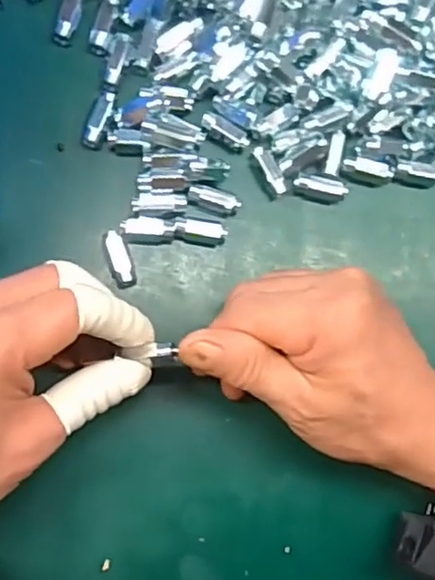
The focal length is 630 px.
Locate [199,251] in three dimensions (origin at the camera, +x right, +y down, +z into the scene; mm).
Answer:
(-9, -20, 338)

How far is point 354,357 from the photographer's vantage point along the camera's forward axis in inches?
10.13

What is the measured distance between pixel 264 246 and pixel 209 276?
0.112 ft

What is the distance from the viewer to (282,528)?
0.320m

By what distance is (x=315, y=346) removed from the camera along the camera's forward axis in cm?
26.1

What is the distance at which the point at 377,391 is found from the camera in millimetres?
261

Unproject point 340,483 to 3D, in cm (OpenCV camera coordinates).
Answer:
(6.6, 10.3, 32.5)

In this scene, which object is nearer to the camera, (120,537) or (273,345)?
(273,345)

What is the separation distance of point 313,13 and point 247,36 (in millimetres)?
40

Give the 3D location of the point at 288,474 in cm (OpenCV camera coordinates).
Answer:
(3.8, 9.8, 32.4)

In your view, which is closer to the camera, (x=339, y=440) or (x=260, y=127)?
(x=339, y=440)

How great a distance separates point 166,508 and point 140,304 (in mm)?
106

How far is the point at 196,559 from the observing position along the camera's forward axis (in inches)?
12.33

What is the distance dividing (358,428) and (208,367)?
0.230 ft

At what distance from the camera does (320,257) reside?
0.342 m

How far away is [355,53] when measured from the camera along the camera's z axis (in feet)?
1.104

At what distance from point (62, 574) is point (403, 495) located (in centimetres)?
17.8

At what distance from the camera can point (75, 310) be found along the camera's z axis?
0.253 m

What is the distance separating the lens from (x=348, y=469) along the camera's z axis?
326 mm

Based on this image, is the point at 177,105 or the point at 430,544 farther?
the point at 177,105
